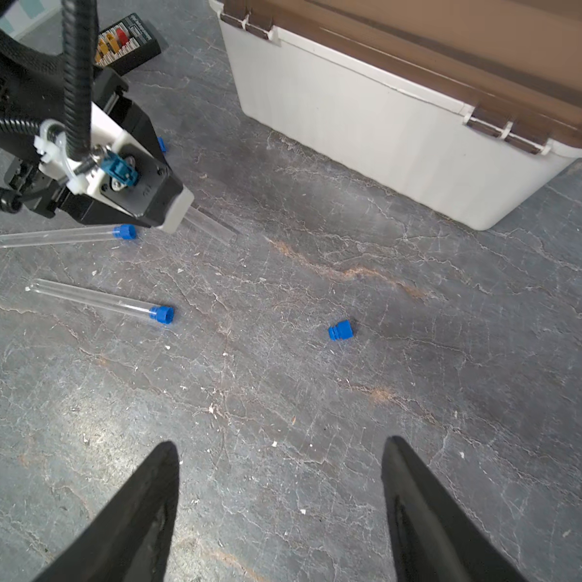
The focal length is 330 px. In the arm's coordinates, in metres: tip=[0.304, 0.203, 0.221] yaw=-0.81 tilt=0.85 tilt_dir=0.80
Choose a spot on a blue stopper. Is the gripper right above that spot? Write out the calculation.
Blue stopper: at (339, 332)
Going straight down, the gripper lands at: (288, 439)
Error right in the picture ~ 0.049 m
Error up in the picture ~ 0.087 m
Picture right, in the arm's axes = (cos(yaw), sin(yaw)) = (cos(-0.81), sin(-0.81)) = (0.689, -0.724)
Picture up, in the arm's axes = (-sin(yaw), cos(yaw)) = (0.724, 0.689)
Move = error right * picture right + error up * picture up = 0.049 * (0.689, -0.724) + 0.087 * (0.724, 0.689) = (0.097, 0.024) m
Goal = tip + move = (0.304, 0.203) + (0.097, 0.024) = (0.401, 0.227) m
Distance to move = sqrt(0.097**2 + 0.024**2) = 0.100 m
Lined up (within 0.02 m)? 0.100 >= 0.02, so no
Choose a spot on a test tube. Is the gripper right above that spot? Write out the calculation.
Test tube: at (135, 308)
Going straight down, the gripper lands at: (288, 439)
Error right in the picture ~ -0.158 m
Error up in the picture ~ 0.115 m
Picture right, in the arm's axes = (cos(yaw), sin(yaw)) = (cos(-0.81), sin(-0.81)) = (0.689, -0.724)
Picture up, in the arm's axes = (-sin(yaw), cos(yaw)) = (0.724, 0.689)
Move = error right * picture right + error up * picture up = -0.158 * (0.689, -0.724) + 0.115 * (0.724, 0.689) = (-0.026, 0.194) m
Goal = tip + move = (0.304, 0.203) + (-0.026, 0.194) = (0.278, 0.397) m
Distance to move = sqrt((-0.026)**2 + 0.194**2) = 0.196 m
Lined up (within 0.02 m)? 0.196 >= 0.02, so no
